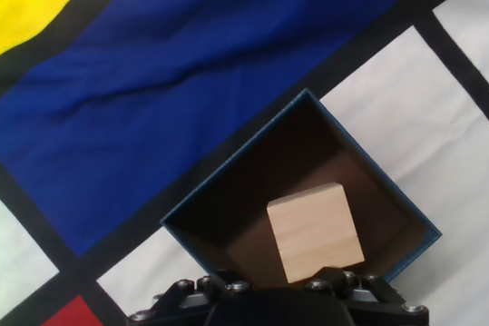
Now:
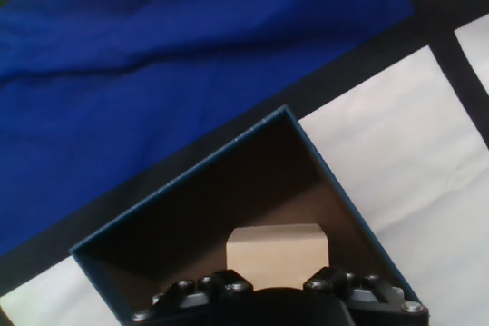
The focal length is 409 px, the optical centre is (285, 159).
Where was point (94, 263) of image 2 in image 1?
[178, 230]
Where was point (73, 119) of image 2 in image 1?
[136, 127]
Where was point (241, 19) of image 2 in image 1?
[259, 27]
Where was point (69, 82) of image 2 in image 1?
[129, 97]
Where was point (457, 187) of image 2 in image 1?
[454, 137]
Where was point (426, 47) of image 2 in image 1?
[412, 27]
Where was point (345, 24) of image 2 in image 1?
[343, 19]
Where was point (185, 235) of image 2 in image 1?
[239, 207]
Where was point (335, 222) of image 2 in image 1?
[358, 180]
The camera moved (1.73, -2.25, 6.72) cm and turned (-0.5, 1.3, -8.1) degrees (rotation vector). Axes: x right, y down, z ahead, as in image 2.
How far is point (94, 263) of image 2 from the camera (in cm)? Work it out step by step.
In image 1: (178, 230)
Lens distortion: small
Without the rotation = (178, 230) rotated by (0.5, -1.3, 8.1) degrees = (159, 210)
Disparity in x = 159 − 94 = 65 px
Pixels from centre = 159 − 285 = -126 px
Depth = (focal length × move right − pixels from centre × move ahead) / disparity = (409 × 1.73 − (-126) × 6.72) / 65 = (707.57 − (-846.72)) / 65 = 1554.29 / 65 = 23.9 cm
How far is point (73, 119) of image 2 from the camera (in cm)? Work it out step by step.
In image 1: (136, 127)
Lens distortion: small
Without the rotation = (136, 127) rotated by (0.5, -1.3, 8.1) degrees = (132, 102)
Disparity in x = 132 − 73 = 59 px
Pixels from centre = 132 − 285 = -153 px
Depth = (focal length × move right − pixels from centre × move ahead) / disparity = (409 × 1.73 − (-153) × 6.72) / 59 = (707.57 − (-1028.16)) / 59 = 1735.73 / 59 = 29.4 cm
